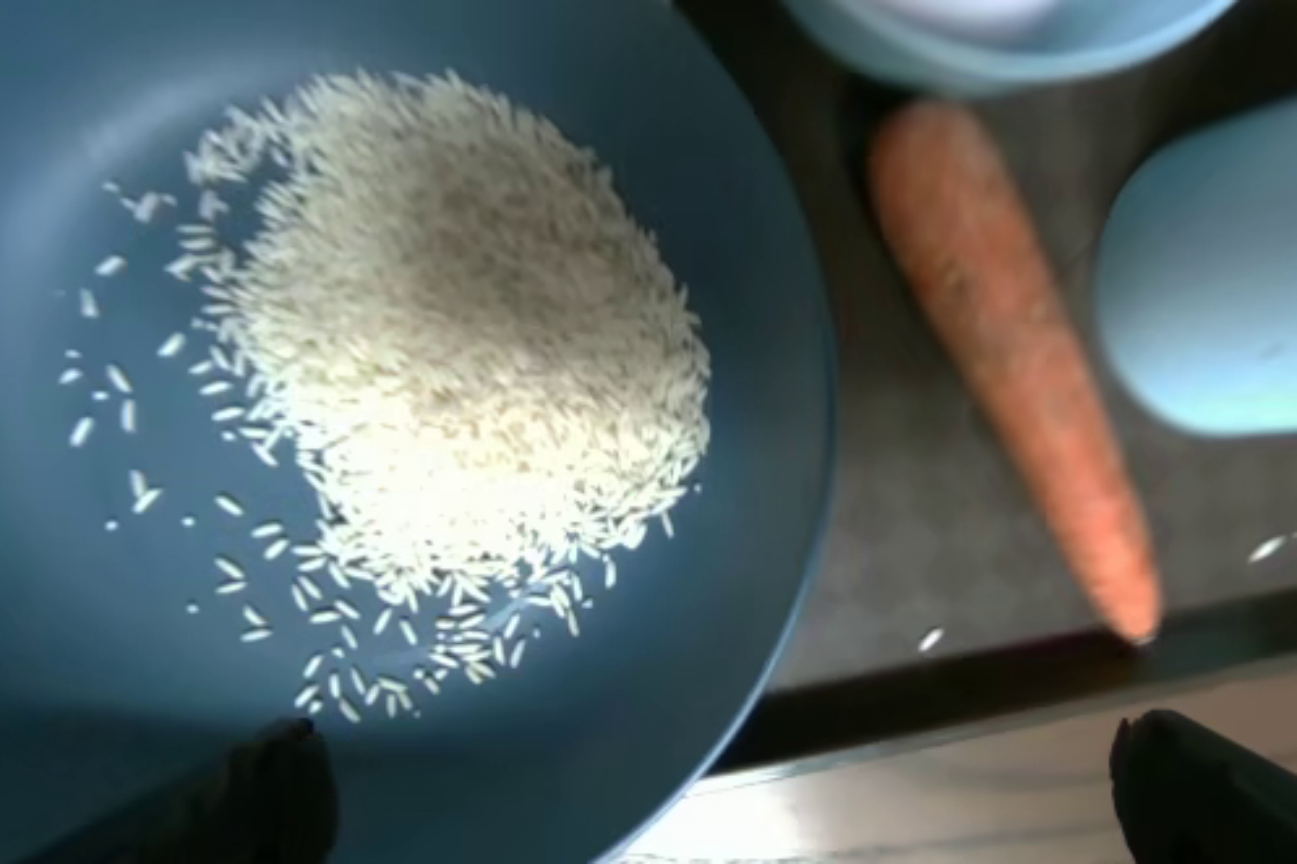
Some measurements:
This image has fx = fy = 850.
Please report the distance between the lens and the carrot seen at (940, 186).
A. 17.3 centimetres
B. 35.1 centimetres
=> A
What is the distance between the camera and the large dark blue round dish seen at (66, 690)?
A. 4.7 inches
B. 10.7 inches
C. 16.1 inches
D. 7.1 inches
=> D
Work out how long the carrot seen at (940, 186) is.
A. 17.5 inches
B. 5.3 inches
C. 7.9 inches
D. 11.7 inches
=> B
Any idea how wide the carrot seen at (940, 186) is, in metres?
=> 0.025 metres
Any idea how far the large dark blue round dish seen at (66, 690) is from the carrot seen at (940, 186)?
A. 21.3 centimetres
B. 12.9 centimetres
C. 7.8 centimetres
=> A
